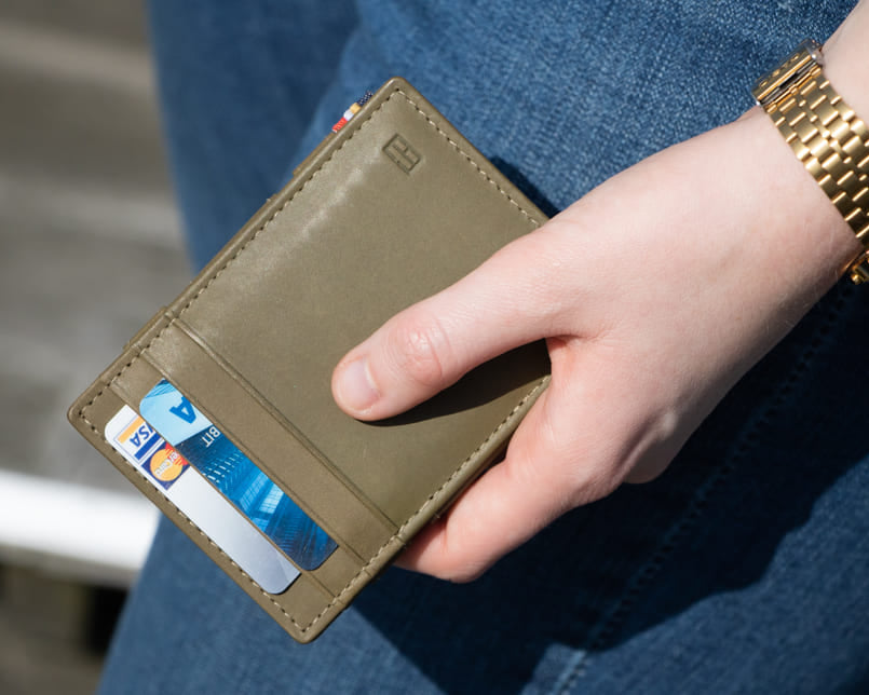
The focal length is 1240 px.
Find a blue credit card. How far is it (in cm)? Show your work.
Location: (236, 476)
Opposite edges: (148, 394), (323, 560)
Apparent span = √((323 − 148)² + (560 − 394)²) = 241 px
Actual span ≈ 5.1 cm
Distance = focal length × actual span / apparent span = 1240 × 5.1 / 241 = 26.2 cm
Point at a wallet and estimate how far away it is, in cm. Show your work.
Location: (289, 354)
Opposite edges: (220, 566), (445, 121)
Apparent span = √((445 − 220)² + (566 − 121)²) = 499 px
Actual span ≈ 10.5 cm
Distance = focal length × actual span / apparent span = 1240 × 10.5 / 499 = 26.1 cm
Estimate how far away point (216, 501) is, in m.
0.26
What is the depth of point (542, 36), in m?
0.26
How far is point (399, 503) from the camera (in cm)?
26.1
